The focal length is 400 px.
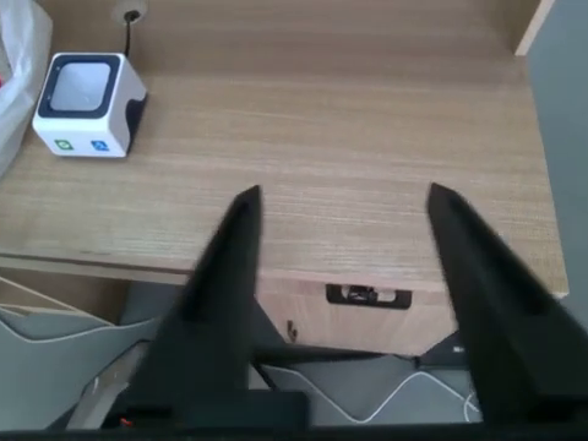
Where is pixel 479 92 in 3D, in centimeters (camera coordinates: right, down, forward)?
(24.4, -16.8, 51.3)

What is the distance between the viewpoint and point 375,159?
0.477 meters

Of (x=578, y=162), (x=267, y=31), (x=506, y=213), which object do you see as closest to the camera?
(x=506, y=213)

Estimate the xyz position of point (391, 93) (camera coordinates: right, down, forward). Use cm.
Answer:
(12.8, -16.6, 51.7)

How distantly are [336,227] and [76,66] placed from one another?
0.361 m

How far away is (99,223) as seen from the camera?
458 mm

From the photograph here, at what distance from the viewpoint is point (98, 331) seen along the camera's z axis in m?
1.089

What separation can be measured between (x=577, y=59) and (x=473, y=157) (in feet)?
4.708

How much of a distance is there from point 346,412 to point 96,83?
0.930m

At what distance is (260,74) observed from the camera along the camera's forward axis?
54.3cm

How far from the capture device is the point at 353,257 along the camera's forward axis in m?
0.429

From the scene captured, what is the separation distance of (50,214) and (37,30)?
0.270 metres

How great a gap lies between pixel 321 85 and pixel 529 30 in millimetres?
289

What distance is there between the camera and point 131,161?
49.2 cm

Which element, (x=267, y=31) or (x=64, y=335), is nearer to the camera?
(x=267, y=31)

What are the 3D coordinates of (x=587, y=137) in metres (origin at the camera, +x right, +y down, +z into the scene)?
(1.007, -0.284, 1.320)

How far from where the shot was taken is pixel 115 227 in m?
0.456

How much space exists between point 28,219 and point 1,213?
0.127 feet

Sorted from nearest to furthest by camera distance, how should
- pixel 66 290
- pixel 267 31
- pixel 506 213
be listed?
1. pixel 506 213
2. pixel 267 31
3. pixel 66 290

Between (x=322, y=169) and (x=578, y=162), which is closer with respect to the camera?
(x=322, y=169)

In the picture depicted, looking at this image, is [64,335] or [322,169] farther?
[64,335]

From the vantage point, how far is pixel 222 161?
485 mm

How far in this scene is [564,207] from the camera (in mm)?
1209
